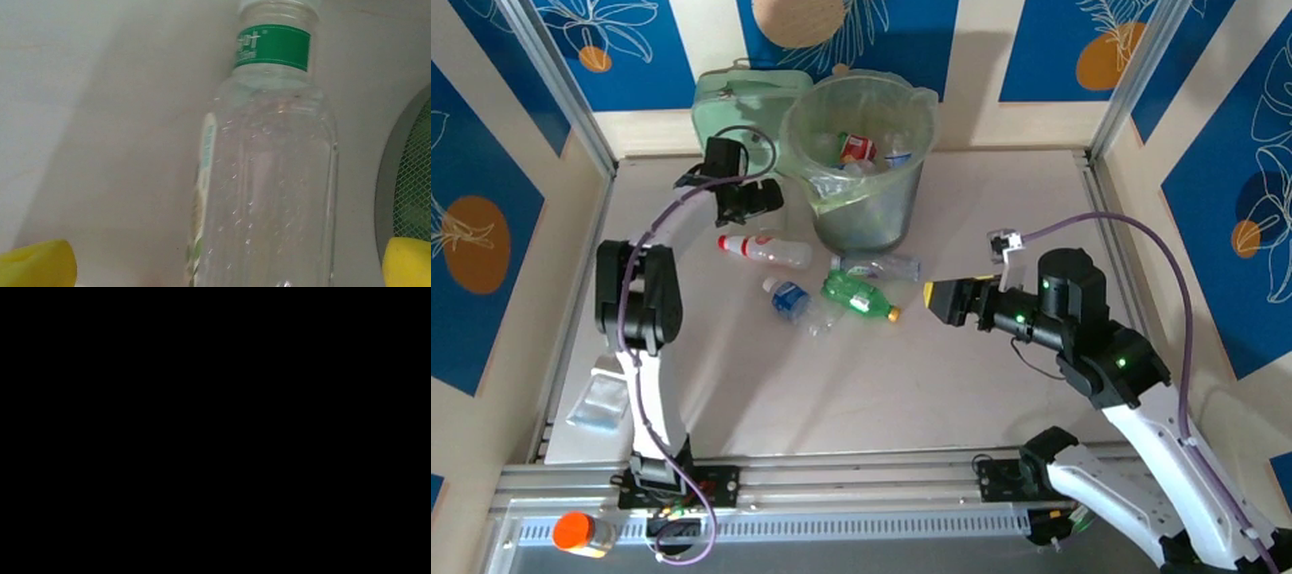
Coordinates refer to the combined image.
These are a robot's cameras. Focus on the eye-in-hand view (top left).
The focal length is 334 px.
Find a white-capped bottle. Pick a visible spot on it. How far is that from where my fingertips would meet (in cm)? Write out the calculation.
Where the fingertips would meet: pixel (228, 256), depth ≈ 9.4 cm
White-capped bottle: pixel (265, 184), depth ≈ 13.2 cm
Forward = object depth - fingertip depth = 13.2 - 9.4 = 3.8 cm
Right of the fingertips ≈ 1.5 cm
Down from the fingertips ≈ -1.4 cm
Distance = √(forward² + right² + down²) = √(3.8² + 1.5² + (-1.4)²) = 4.3 cm
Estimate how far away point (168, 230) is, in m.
0.169
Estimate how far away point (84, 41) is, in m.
0.168
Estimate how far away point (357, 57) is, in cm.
20.9
